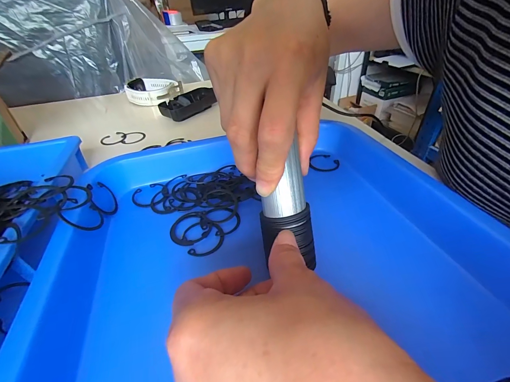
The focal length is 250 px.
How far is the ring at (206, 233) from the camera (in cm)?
21.3
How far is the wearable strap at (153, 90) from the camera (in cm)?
50.3
